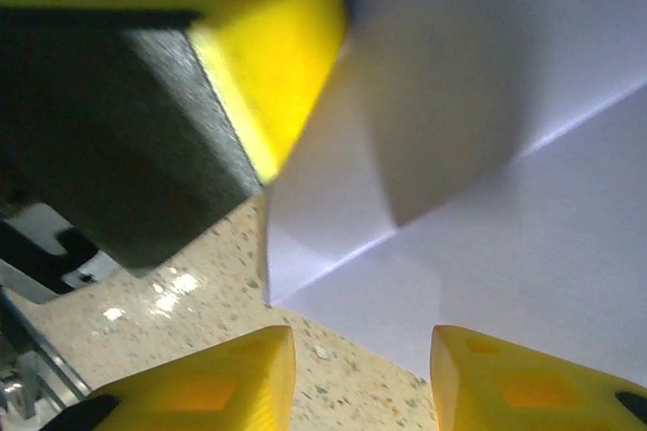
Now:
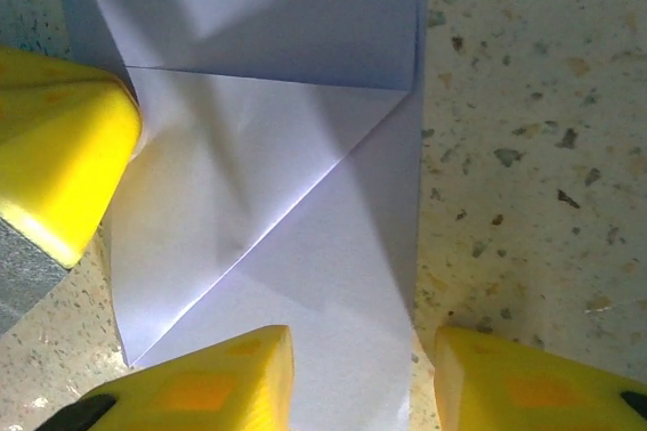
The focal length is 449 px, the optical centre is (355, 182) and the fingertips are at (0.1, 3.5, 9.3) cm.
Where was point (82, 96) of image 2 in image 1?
out of view
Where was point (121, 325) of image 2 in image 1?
[273, 260]
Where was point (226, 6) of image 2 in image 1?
out of view
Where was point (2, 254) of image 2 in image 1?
[216, 146]
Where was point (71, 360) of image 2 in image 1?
[197, 288]
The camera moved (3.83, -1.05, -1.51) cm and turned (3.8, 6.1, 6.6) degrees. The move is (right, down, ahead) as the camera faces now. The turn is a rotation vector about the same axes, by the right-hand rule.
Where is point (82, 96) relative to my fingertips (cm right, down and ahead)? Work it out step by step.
Same point in image 1: out of view, so can't triangulate
Estimated depth: about 9.7 cm
Right of the camera = (x - centre x) * depth / focal length = (82 - 355) * 9.7 / 449 = -5.9 cm
Down from the camera = (y - centre y) * depth / focal length = (96 - 182) * 9.7 / 449 = -1.9 cm
From the fingertips = (right, down, depth) - fingertips = (-5.9, -1.9, 9.7) - (0.1, 3.5, 9.3) = (-6.0, -5.4, 0.4) cm
Would the fingertips close on that exact spot? no
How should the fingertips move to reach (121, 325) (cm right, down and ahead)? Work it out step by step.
Same point in image 1: (273, 260)
Lens distortion: small
With the camera's turn undone = (273, 260) rotated by (-3.8, -6.1, -6.6) degrees = (233, 306)
Parallax in x = 233 - 121 = 112 px
Pixels from centre = 233 - 355 = -122 px
Depth = (focal length * move right - pixels from centre * move ahead) / parallax = (449 * 3.83 - (-122) * (-1.51)) / 112 = (1719.67 - 184.22) / 112 = 1535.45 / 112 = 13.7 cm
Right of the camera = (x - centre x) * depth / focal length = (121 - 355) * 13.7 / 449 = -7.1 cm
Down from the camera = (y - centre y) * depth / focal length = (325 - 182) * 13.7 / 449 = 4.4 cm
From the fingertips = (right, down, depth) - fingertips = (-7.1, 4.4, 13.7) - (0.1, 3.5, 9.3) = (-7.2, 0.9, 4.4) cm
Would the fingertips close on that exact spot? no
